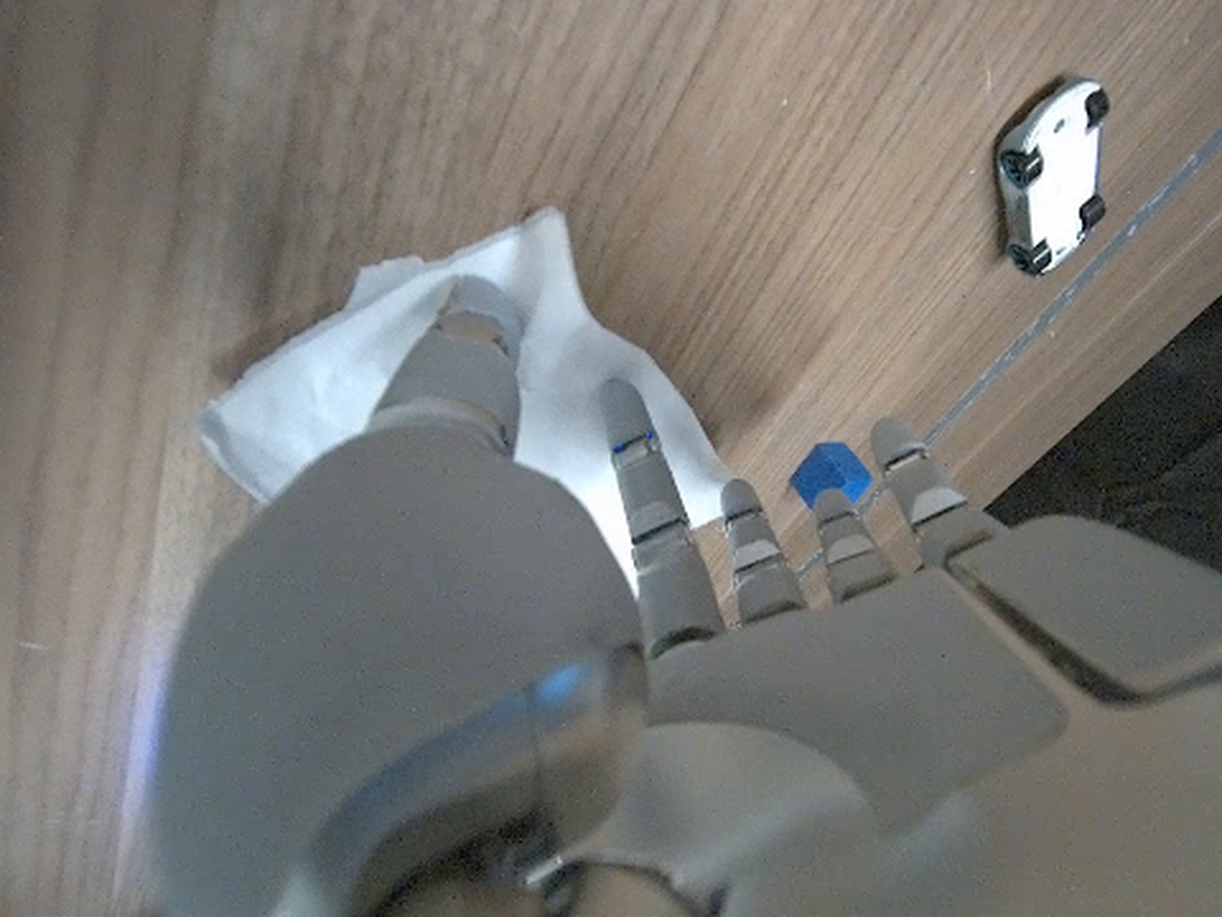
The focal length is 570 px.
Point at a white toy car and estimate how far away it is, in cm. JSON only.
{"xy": [1052, 169], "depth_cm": 17.2}
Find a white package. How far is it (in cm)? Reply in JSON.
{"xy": [355, 383], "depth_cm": 11.5}
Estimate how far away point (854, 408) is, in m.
0.228
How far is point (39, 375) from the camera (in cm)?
9.3
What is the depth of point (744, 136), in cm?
12.4
